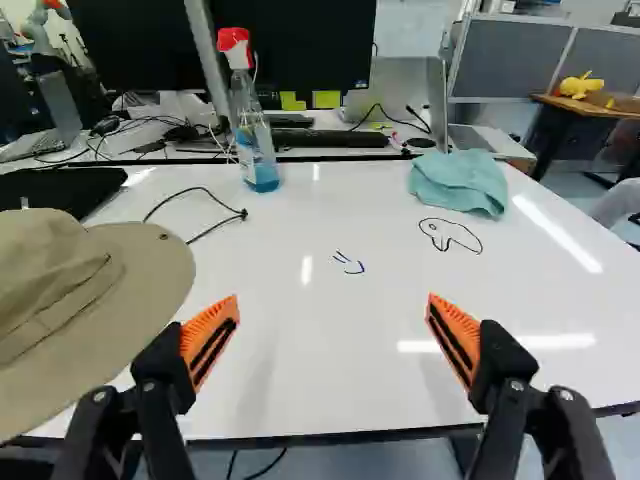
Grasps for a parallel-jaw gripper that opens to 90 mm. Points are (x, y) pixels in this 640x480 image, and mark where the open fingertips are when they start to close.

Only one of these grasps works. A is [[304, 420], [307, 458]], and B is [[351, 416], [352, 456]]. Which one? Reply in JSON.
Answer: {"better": "A", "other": "slips"}

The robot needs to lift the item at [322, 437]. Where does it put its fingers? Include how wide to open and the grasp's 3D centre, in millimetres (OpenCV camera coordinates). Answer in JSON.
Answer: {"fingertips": [[312, 417], [312, 458]], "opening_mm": 27, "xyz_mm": [-13, 149, 188]}

